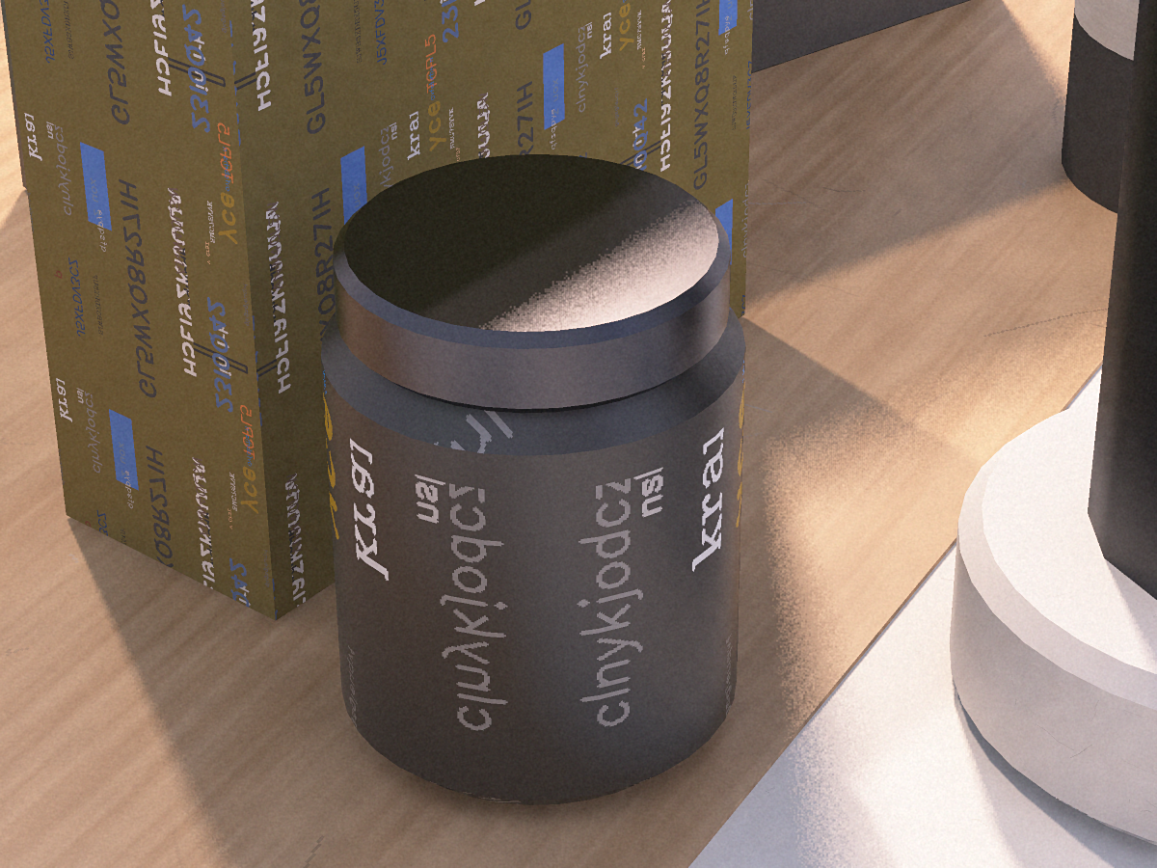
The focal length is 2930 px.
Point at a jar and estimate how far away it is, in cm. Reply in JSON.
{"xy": [535, 475], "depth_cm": 46.8}
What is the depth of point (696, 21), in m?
0.602
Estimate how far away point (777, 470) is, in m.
0.603
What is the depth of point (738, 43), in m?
0.617
